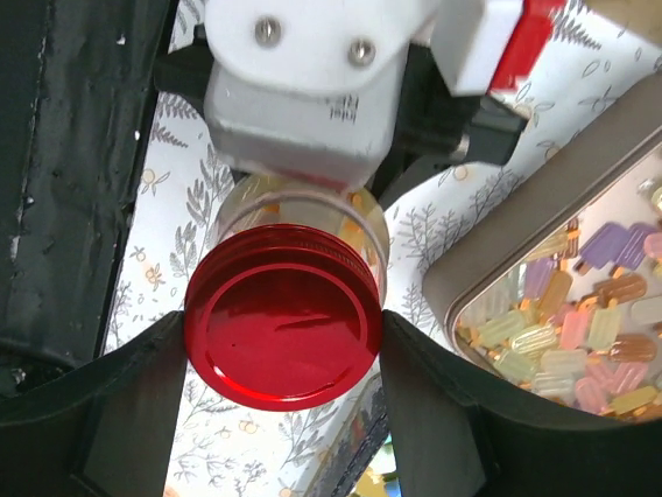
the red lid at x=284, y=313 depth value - 137mm.
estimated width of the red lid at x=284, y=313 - 59mm.
